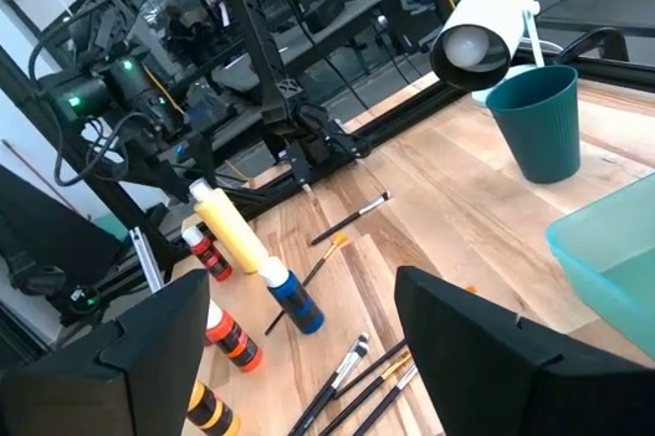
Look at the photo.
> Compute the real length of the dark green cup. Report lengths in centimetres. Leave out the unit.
12.3
